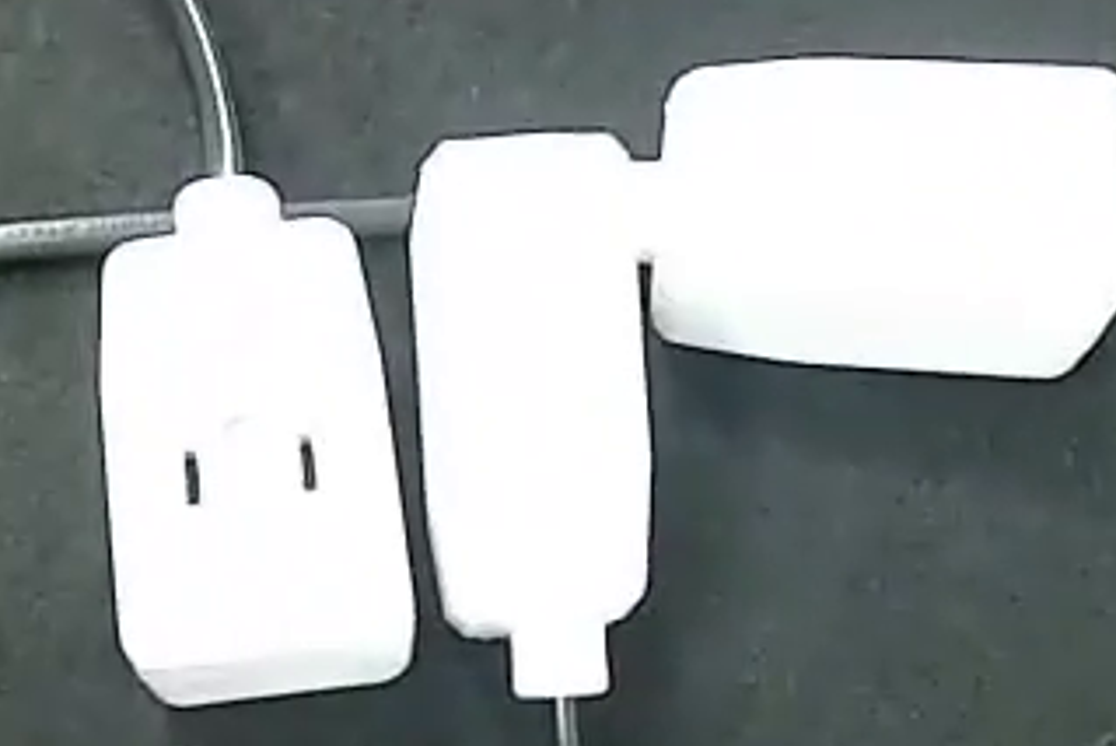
Query: If I'm looking through this camera, how far away is the white block located at (x=530, y=415)? Tell me briefly.
Result: I'd estimate 156 millimeters.
Query: How much length does the white block located at (x=530, y=415) have? Tell me briefly.
Result: About 57 millimeters, I think.
Query: How much jaw opening does the white block located at (x=530, y=415) require? Tell me briefly.
Result: Around 23 millimeters across.
